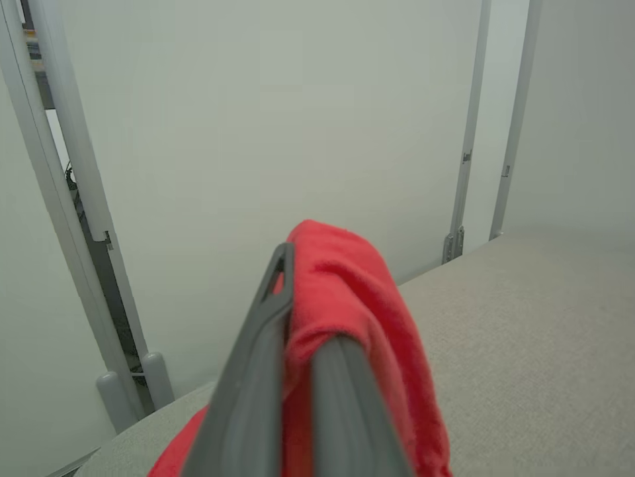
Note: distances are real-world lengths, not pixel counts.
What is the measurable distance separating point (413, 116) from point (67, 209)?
0.782 meters

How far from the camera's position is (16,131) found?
0.387 m

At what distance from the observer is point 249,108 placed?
1.864 ft

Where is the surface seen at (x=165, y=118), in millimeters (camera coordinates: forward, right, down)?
(491, -240, -188)

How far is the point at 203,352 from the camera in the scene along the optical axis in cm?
69.5

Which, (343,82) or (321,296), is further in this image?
(343,82)

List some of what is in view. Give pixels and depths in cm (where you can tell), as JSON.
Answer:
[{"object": "seat", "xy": [573, 344], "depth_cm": 45.4}, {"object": "red garment", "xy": [354, 292]}]

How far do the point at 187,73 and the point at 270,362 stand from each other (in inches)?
21.49

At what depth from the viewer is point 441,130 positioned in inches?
37.12

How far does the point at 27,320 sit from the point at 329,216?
59.8cm

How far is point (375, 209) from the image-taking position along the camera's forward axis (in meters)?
0.882

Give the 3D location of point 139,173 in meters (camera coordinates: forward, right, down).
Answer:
(0.495, -0.283, -0.103)

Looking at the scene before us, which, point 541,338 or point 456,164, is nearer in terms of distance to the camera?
point 541,338

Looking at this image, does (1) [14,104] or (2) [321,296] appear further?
(1) [14,104]

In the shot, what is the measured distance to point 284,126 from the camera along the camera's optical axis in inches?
24.61

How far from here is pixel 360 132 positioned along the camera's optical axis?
750 mm

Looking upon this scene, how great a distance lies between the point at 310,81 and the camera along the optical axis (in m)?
0.625

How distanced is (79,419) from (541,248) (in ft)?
3.352
